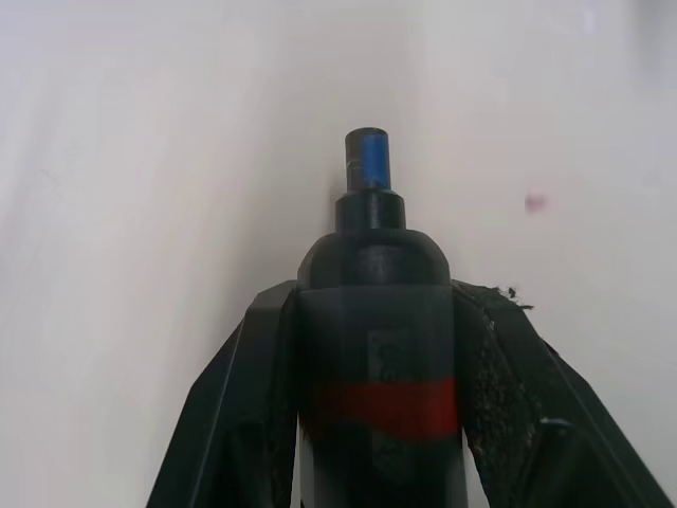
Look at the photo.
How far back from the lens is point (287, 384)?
The range from the camera to point (287, 384) is 0.074 m.
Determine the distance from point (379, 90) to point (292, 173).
The segment joining point (379, 90) and point (292, 173) has a length of 0.039 m.
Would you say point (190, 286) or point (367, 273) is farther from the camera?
Out of point (190, 286) and point (367, 273), the one further from the camera is point (190, 286).
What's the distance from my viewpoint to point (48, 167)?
The distance from the camera to point (48, 167) is 0.144 m.
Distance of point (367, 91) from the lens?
In camera coordinates, point (367, 91) has a depth of 0.135 m.
